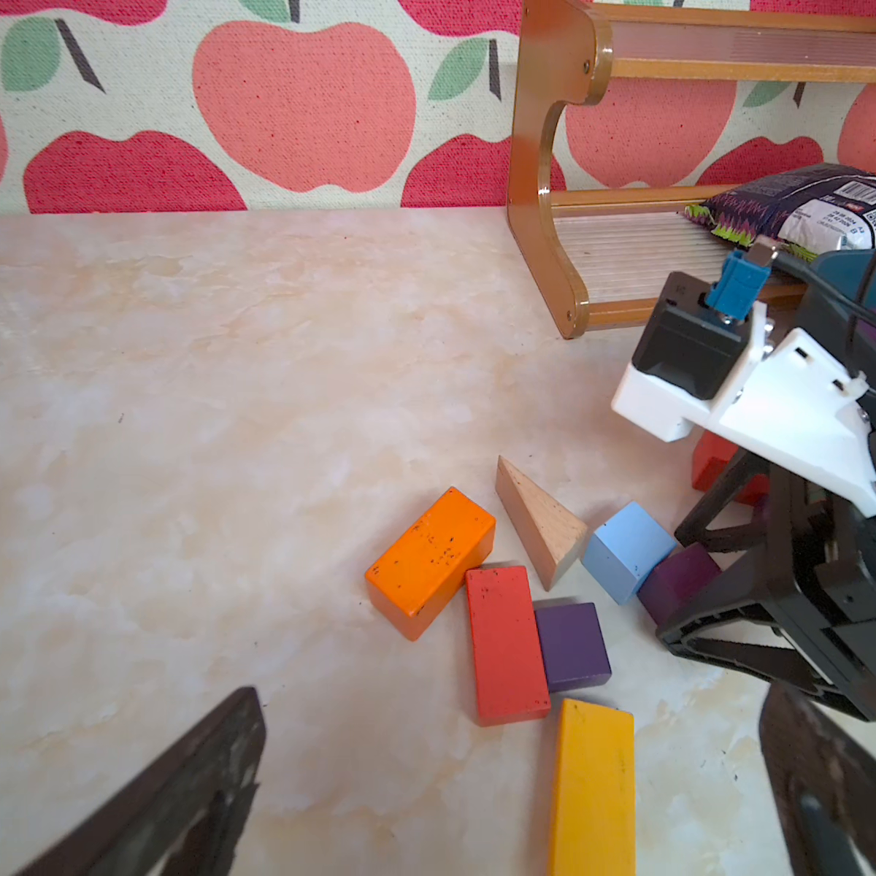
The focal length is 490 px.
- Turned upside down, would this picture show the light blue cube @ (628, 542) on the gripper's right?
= no
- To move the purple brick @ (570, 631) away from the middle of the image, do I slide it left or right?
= right
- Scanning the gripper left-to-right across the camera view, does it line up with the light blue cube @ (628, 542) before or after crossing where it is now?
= after
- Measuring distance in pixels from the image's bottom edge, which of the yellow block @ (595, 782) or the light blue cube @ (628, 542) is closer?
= the yellow block
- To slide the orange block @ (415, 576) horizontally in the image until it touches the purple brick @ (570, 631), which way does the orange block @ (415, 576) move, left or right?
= right
